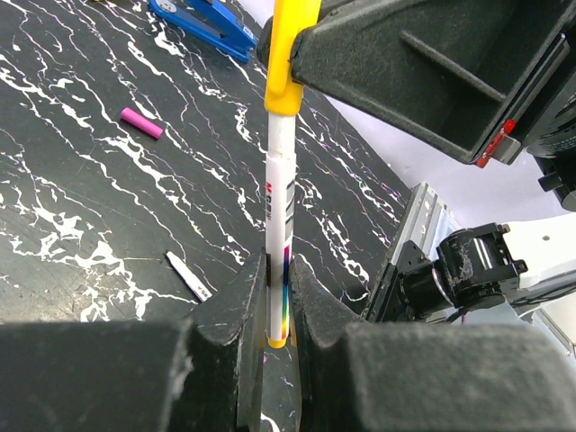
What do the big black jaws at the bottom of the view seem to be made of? Black plastic
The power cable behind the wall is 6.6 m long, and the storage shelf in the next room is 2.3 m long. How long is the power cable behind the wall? 6.6 m
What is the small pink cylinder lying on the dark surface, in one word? Cap
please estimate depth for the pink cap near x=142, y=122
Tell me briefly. 35.7 cm or so.
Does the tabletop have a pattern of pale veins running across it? Yes, pale veins on black
